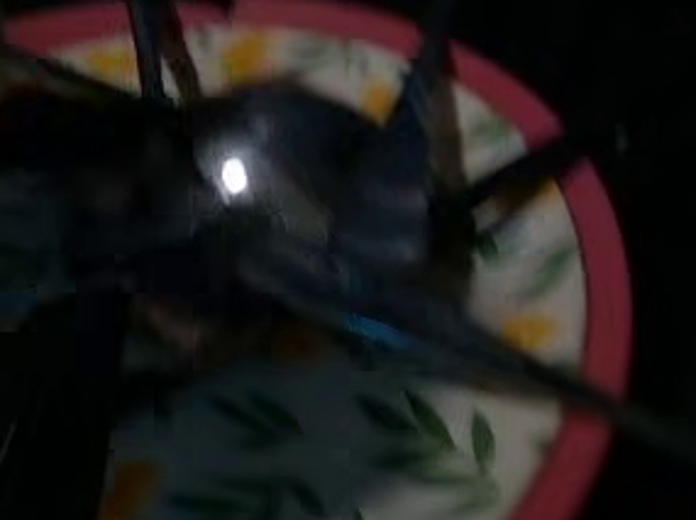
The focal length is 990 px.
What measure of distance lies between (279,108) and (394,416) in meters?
0.075

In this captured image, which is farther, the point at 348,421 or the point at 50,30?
the point at 50,30

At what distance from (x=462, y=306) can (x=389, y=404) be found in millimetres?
25

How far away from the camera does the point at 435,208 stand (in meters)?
0.215

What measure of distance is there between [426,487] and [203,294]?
56 millimetres

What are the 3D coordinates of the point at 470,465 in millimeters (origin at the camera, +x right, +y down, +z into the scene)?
(21, 35, 179)

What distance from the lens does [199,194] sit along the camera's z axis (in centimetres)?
20.8

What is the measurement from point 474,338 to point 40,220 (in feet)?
0.344

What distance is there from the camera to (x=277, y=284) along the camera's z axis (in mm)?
196

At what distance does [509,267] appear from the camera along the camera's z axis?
0.683 ft

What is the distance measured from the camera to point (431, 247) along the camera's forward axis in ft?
0.677

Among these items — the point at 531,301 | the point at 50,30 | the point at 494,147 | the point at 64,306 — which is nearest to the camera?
the point at 64,306

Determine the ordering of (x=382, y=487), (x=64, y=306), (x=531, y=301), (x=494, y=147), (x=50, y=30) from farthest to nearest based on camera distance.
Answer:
1. (x=50, y=30)
2. (x=494, y=147)
3. (x=531, y=301)
4. (x=382, y=487)
5. (x=64, y=306)

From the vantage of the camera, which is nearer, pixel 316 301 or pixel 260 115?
pixel 316 301

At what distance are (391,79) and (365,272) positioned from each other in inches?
2.88

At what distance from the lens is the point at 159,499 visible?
0.587 ft

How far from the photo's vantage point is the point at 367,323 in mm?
191

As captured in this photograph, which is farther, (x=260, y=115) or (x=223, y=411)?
(x=260, y=115)

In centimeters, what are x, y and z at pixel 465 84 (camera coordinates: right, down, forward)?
(2.9, -4.5, 25.0)

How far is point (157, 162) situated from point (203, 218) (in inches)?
0.73

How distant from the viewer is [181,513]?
0.580 feet

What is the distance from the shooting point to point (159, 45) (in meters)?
0.228

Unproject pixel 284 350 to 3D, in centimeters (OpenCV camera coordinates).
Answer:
(-1.3, 1.8, 20.2)
